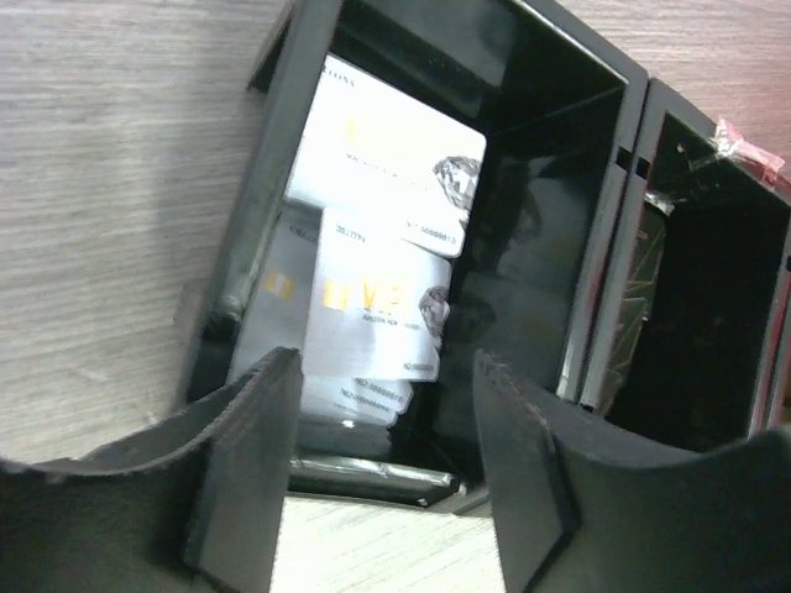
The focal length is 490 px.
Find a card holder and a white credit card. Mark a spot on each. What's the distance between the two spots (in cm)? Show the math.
Card holder: pixel (553, 98), depth ≈ 18.4 cm
White credit card: pixel (377, 315), depth ≈ 20.2 cm
Offset in the image plane ≈ 10.7 cm
Depth offset = 20.2 − 18.4 = 1.8 cm
Distance = √(offset in the image plane² + depth offset²) = √(10.7² + 1.8²) = 10.9 cm
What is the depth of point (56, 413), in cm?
16.1
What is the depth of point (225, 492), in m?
0.079
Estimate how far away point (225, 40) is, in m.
0.180
